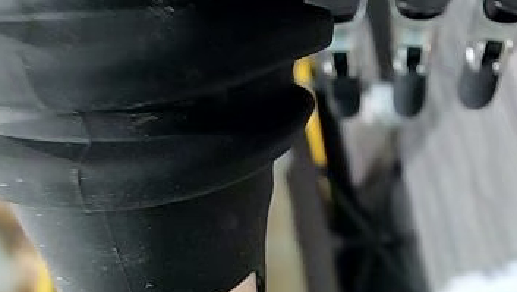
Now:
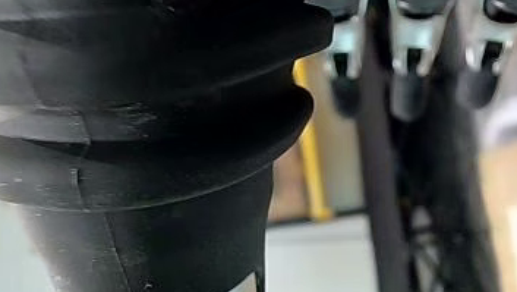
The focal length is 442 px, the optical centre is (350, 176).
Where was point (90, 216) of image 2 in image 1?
on the gripper
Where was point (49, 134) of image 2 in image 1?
on the gripper
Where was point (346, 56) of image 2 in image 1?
on the gripper
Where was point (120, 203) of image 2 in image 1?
on the gripper
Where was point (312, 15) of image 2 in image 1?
on the gripper
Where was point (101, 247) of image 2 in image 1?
on the gripper
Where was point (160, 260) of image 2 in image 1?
on the gripper
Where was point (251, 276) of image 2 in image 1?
on the gripper
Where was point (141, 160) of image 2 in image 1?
on the gripper
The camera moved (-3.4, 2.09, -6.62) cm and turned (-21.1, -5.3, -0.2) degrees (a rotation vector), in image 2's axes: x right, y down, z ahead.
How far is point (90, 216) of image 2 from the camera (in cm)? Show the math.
Match in image 1: it moves with the camera, so can't triangulate
Depth by eye ≈ 6.1 cm
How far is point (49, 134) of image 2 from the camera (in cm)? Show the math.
Match in image 1: it moves with the camera, so can't triangulate
Depth by eye ≈ 5.6 cm
